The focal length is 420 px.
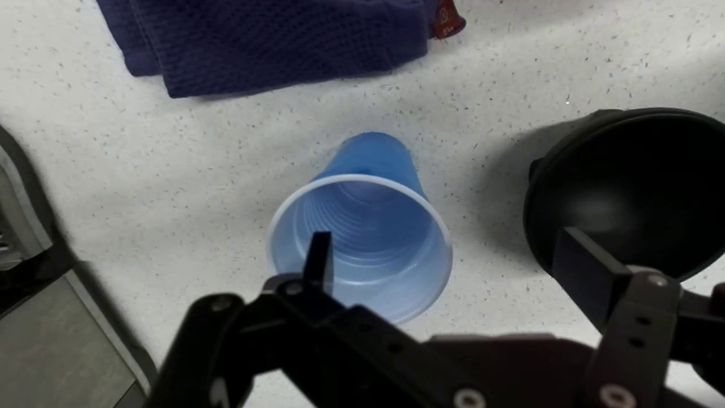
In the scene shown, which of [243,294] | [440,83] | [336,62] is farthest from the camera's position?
[243,294]

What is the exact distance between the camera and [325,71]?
24.9 cm

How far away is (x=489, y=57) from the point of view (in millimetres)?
270

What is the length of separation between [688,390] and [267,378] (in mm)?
406

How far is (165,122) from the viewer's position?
320mm

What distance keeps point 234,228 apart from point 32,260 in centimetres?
16.8

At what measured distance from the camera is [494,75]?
27.5 cm

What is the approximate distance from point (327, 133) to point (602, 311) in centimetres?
22.3

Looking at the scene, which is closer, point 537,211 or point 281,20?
point 281,20

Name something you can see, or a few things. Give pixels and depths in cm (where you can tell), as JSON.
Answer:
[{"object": "blue cup", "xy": [384, 232]}, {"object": "black bowl", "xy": [628, 181], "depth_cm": 25.6}, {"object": "dark blue cloth", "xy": [272, 45], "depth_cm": 23.0}]

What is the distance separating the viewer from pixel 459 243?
13.23 inches

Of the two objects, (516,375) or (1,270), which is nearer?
(516,375)

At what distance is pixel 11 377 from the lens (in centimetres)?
29.1

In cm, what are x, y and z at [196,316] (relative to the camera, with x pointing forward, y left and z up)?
(10.4, 4.2, -2.8)

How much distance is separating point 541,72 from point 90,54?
0.32 metres

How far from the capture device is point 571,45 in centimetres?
26.1

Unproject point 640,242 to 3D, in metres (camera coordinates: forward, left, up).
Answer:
(0.271, -0.179, -0.025)

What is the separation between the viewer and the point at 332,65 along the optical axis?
244 millimetres
